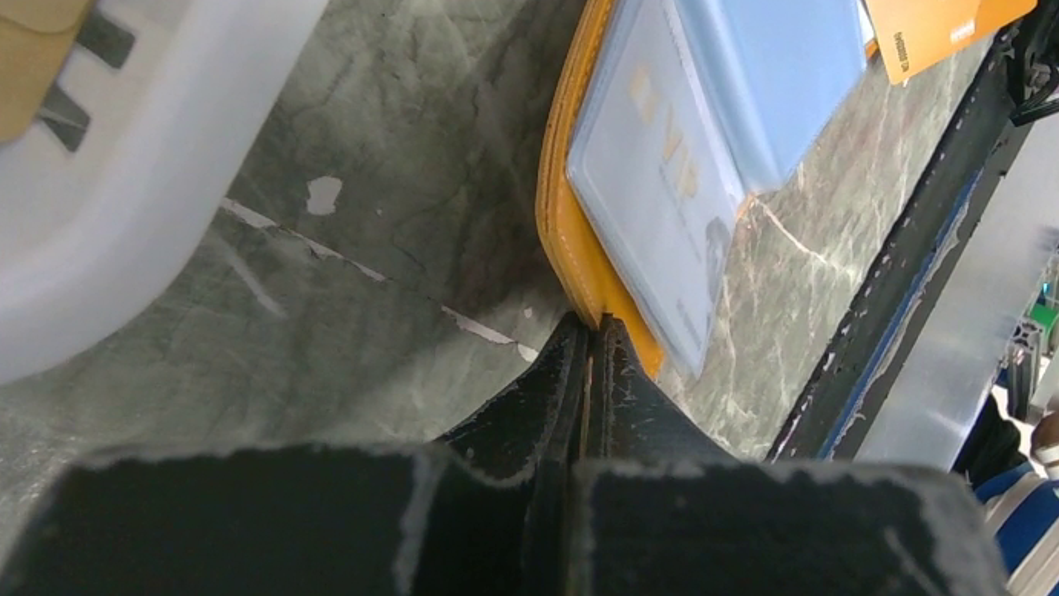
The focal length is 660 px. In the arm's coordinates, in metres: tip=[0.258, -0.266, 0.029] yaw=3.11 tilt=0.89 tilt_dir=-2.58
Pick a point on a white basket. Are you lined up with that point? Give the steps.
White basket: pixel (97, 215)
Spot straight below the gripper: (538, 295)
Gap right in the picture ≈ -0.081 m
Gap up in the picture ≈ 0.057 m
Picture right, in the arm's axes = (cos(yaw), sin(yaw)) = (cos(3.11), sin(3.11)) = (-1.000, 0.032)
Picture up, in the arm's axes = (-sin(yaw), cos(yaw)) = (-0.032, -1.000)
Move = gap right * picture right + gap up * picture up = -0.081 * (-1.000, 0.032) + 0.057 * (-0.032, -1.000) = (0.079, -0.060) m
Target = tip + move = (0.258, -0.266) + (0.079, -0.060) = (0.337, -0.326) m
Distance to move = sqrt(0.079^2 + (-0.060)^2) = 0.099 m
Lined up (within 0.02 m)? 0.099 >= 0.02, so no
